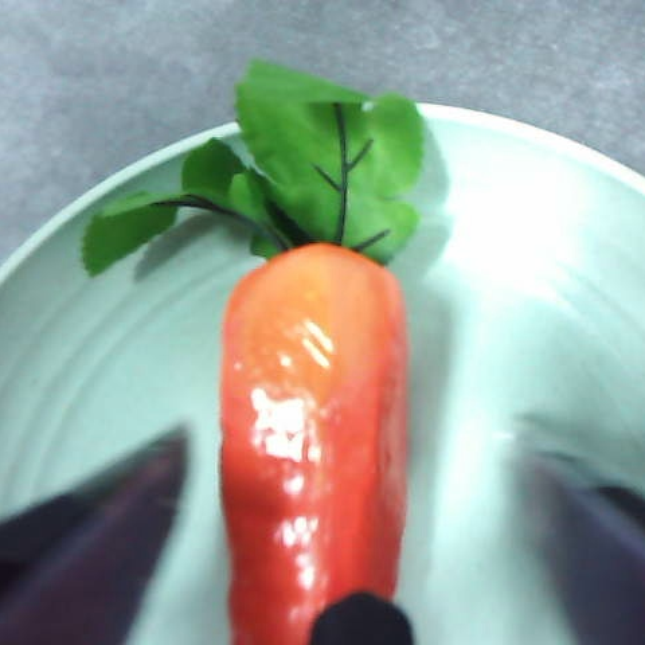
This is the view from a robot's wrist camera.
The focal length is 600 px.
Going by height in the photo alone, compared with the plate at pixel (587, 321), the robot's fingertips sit lower.
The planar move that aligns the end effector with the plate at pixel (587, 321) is 5.6 centimetres right and 2.1 centimetres up.
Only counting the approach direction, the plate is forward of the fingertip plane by 1.8 centimetres.
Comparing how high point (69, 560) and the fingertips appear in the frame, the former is lower.
